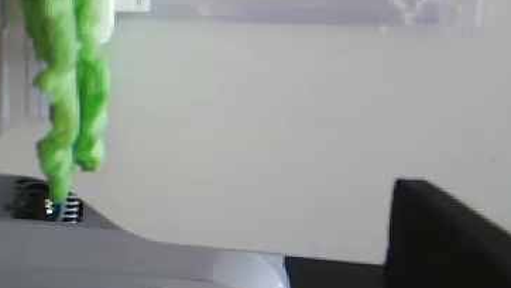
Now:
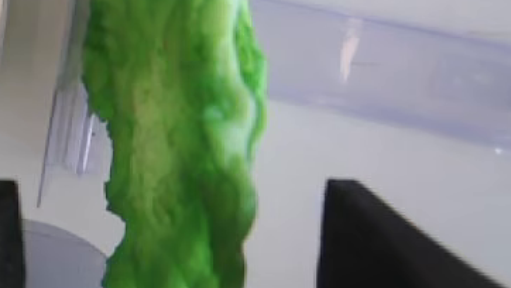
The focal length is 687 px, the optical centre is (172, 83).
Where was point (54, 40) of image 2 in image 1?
[3, 5]
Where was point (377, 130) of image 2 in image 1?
[277, 31]
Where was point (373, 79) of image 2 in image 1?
out of view
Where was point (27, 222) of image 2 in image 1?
[7, 174]
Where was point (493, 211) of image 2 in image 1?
[393, 85]
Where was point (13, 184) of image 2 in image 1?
on the gripper
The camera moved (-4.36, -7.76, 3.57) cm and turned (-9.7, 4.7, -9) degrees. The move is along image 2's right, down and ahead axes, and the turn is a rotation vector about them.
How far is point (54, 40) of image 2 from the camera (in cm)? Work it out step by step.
Same point in image 1: (3, 5)
Lens distortion: small
Without the rotation = (3, 5) rotated by (9.7, -4.7, 9) degrees = (-41, -151)
Parallax in y = -151 - 40 = -191 px
Pixels from centre = -151 - 83 = -234 px
Depth = (focal length * move down - pixels from centre * move ahead) / parallax = (687 * (-7.76) - (-234) * 3.57) / (-191) = (-5331.12 - (-835.38)) / (-191) = -4495.74 / (-191) = 23.5 cm
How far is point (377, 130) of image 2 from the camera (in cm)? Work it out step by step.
Same point in image 1: (277, 31)
Lens distortion: small
Without the rotation = (277, 31) rotated by (9.7, -4.7, 9) degrees = (238, -74)
Parallax in y = -74 - 130 = -204 px
Pixels from centre = -74 - 83 = -157 px
Depth = (focal length * move down - pixels from centre * move ahead) / parallax = (687 * (-7.76) - (-157) * 3.57) / (-204) = (-5331.12 - (-560.49)) / (-204) = -4770.63 / (-204) = 23.4 cm
